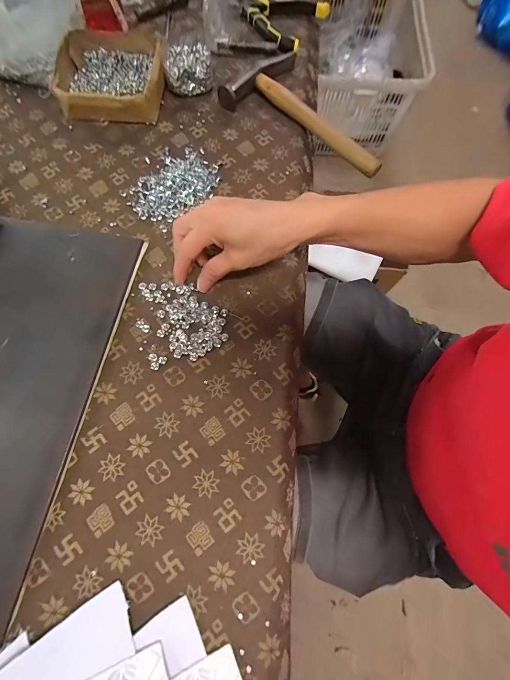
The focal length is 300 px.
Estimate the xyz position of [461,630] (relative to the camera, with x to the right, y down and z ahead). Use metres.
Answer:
(0.580, 0.814, 0.840)

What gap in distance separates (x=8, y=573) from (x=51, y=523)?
47mm

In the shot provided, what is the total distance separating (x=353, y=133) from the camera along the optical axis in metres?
1.28

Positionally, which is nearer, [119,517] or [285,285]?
[119,517]

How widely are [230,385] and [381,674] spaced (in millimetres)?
1058

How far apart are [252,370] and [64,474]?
0.21 metres

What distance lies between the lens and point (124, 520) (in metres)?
0.28

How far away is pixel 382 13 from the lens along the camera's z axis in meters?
1.27

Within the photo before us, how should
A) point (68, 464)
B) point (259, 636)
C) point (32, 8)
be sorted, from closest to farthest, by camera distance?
point (259, 636)
point (68, 464)
point (32, 8)

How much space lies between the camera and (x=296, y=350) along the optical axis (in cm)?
35.2

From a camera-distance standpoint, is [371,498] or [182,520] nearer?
[182,520]

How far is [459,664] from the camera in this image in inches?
32.22

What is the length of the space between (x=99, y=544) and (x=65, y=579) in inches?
1.45

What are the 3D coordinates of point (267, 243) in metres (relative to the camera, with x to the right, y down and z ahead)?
(0.012, -0.095, 0.293)

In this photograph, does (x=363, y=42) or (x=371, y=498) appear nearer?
(x=371, y=498)

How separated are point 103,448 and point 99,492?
40 mm

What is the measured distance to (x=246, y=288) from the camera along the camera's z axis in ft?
1.16

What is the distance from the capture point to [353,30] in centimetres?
134.4

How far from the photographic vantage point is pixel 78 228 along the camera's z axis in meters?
0.37

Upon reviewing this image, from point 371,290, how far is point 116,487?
0.45m

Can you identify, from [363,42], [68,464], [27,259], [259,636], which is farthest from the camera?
[363,42]

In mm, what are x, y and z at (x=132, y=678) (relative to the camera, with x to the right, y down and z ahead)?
(-97, 269, 238)

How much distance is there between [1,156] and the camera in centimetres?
40.5
